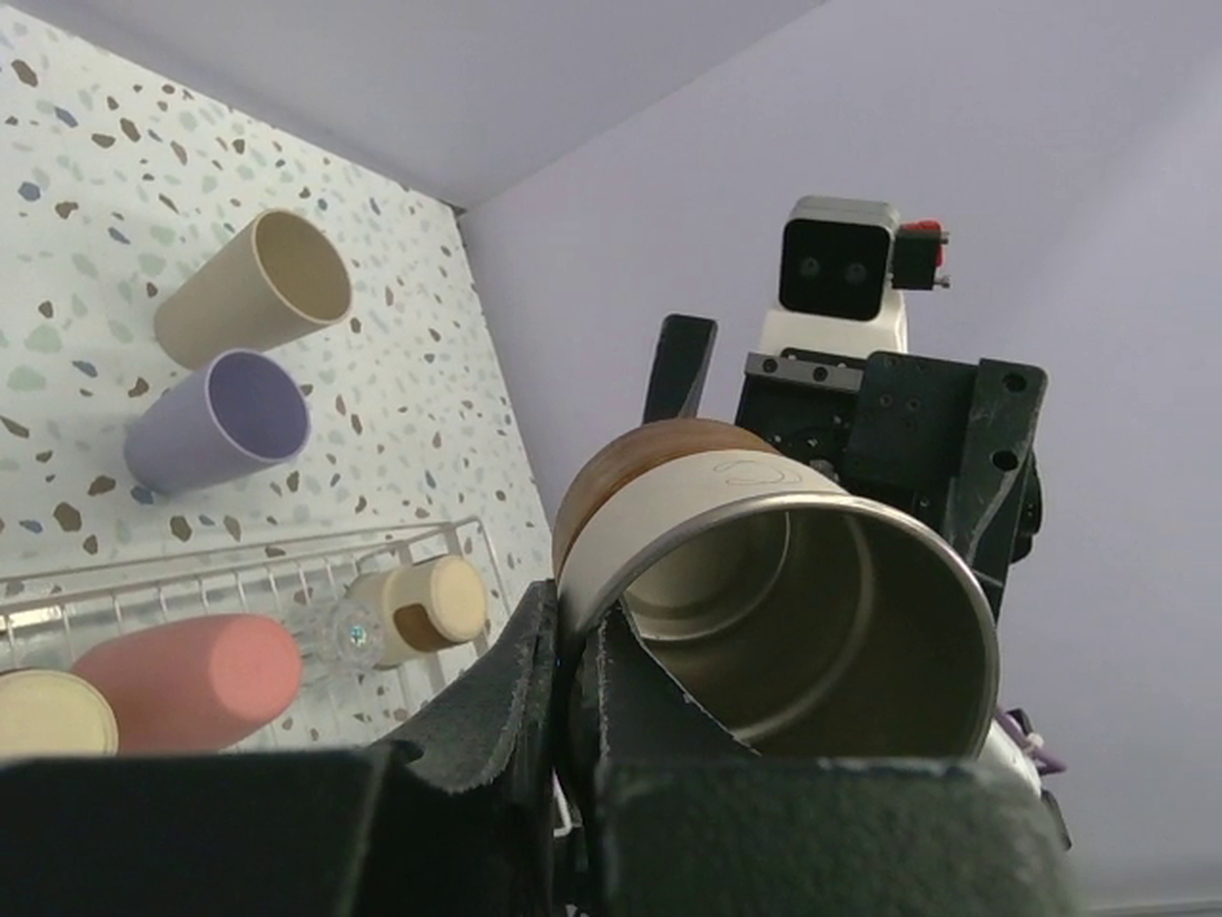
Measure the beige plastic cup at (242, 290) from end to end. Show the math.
Physical size ≈ 14.4 cm
Opposite edges: (153, 327), (337, 252)
Size in the image = sqrt((337 - 153)^2 + (327 - 252)^2) = 199 px
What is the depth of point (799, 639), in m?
0.174
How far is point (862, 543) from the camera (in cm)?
16.0
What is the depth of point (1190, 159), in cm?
71.7
